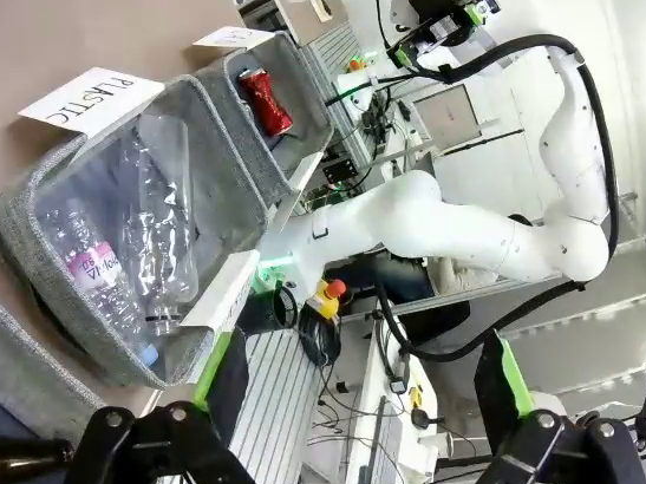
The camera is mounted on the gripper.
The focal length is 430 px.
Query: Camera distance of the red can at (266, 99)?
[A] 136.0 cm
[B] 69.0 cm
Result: [B] 69.0 cm
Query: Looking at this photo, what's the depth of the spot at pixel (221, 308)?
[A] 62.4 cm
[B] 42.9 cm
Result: [B] 42.9 cm
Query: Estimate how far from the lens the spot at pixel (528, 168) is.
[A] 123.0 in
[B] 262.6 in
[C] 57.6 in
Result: [A] 123.0 in
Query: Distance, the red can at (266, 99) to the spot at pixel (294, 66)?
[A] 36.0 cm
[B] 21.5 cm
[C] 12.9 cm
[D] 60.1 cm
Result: [C] 12.9 cm
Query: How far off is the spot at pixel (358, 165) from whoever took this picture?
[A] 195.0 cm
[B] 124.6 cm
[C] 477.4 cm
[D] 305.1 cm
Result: [A] 195.0 cm
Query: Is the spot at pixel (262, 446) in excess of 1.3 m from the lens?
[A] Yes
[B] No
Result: [B] No
